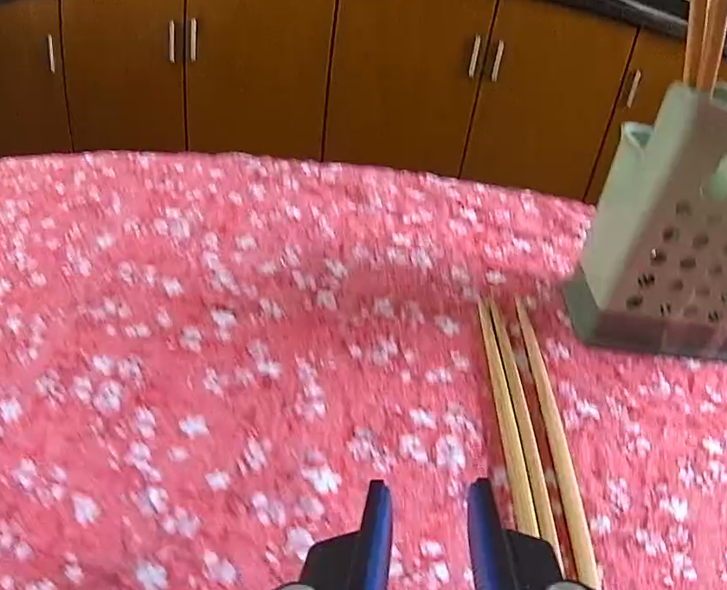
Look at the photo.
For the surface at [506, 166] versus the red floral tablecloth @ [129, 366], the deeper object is the surface at [506, 166].
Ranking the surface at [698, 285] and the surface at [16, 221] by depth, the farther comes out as the surface at [16, 221].
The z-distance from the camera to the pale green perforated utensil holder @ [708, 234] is 21.2 cm.
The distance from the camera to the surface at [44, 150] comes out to 138.3 cm.
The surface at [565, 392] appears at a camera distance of 23.3 cm.
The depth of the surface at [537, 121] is 132.6 cm.
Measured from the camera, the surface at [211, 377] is 22.2 cm away.
